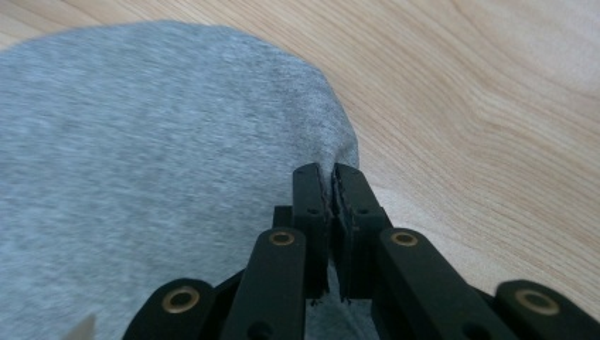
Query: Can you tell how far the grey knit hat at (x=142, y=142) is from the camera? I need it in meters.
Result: around 0.100 meters
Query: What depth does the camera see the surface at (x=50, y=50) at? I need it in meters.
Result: around 0.108 meters
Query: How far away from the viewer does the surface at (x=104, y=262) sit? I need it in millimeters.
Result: around 93 millimeters
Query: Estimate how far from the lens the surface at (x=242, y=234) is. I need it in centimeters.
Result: around 9.5 centimeters
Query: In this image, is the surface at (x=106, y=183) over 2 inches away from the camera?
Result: yes
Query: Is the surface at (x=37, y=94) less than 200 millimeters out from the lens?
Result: yes
